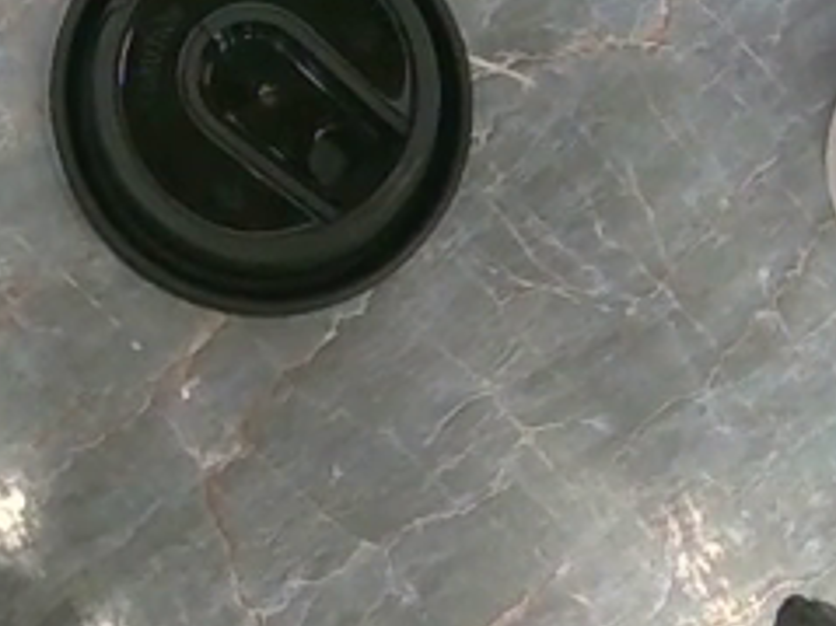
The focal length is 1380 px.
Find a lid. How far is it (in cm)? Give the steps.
Position in the image: (257, 71)
Edges: (54, 103), (470, 103)
Span in the image = 470 - 54 = 416 px
Physical span ~ 8.8 cm
Distance from the camera = focal length * physical span / span in the image = 1380 * 8.8 / 416 = 29.2 cm
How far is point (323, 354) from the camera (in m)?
0.303
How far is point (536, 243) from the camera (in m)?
0.308
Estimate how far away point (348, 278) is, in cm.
29.4
